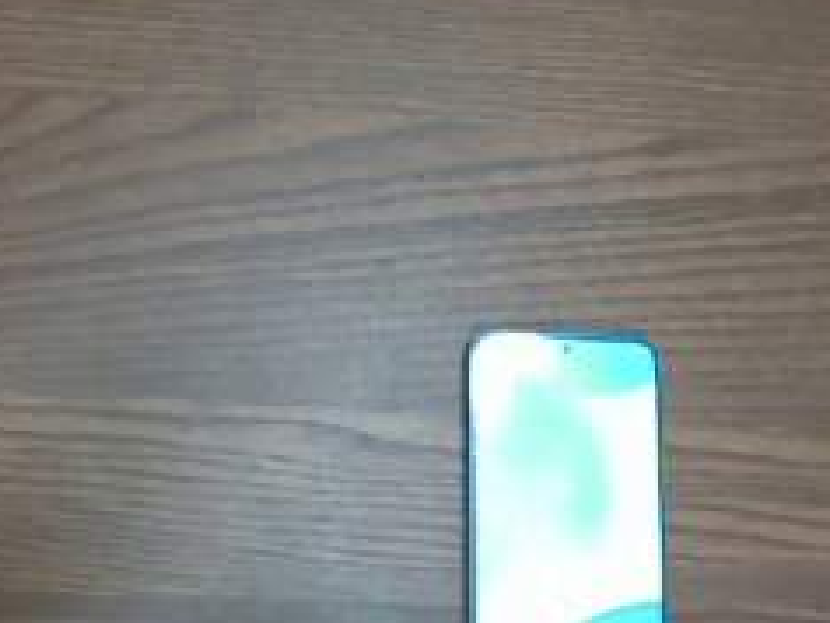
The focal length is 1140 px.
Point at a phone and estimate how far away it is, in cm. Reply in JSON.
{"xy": [562, 390], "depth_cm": 44.1}
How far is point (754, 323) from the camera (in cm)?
46.1
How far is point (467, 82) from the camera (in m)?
0.468
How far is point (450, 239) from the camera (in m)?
0.456
